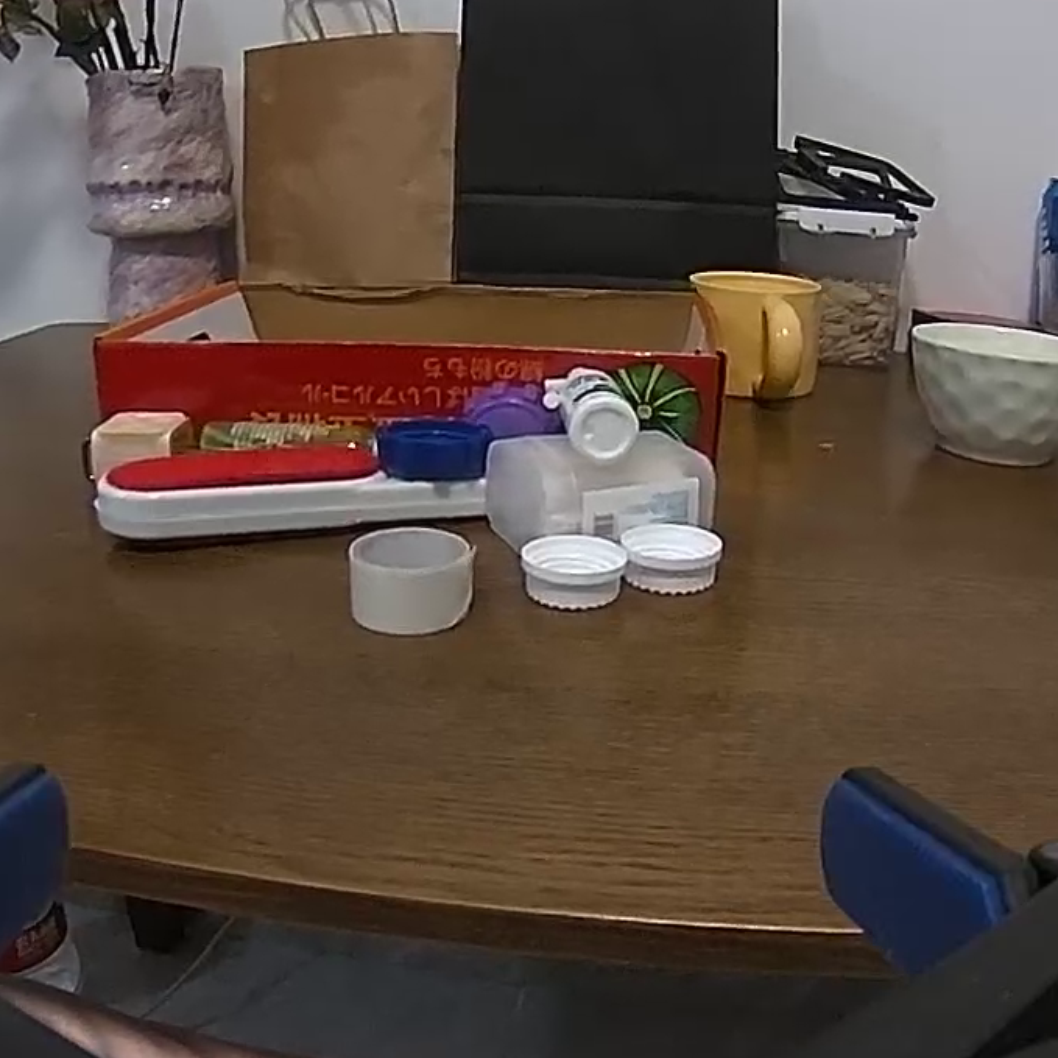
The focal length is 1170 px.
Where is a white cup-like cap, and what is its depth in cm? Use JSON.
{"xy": [407, 571], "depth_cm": 41.7}
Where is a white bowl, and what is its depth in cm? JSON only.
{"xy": [1004, 394], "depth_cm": 60.1}
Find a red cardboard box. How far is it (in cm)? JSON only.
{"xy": [232, 352], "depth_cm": 58.6}
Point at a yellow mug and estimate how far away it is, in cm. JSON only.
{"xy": [761, 317], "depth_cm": 75.1}
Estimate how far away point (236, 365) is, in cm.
59.1
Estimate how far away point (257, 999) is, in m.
1.16
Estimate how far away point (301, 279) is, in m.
1.00
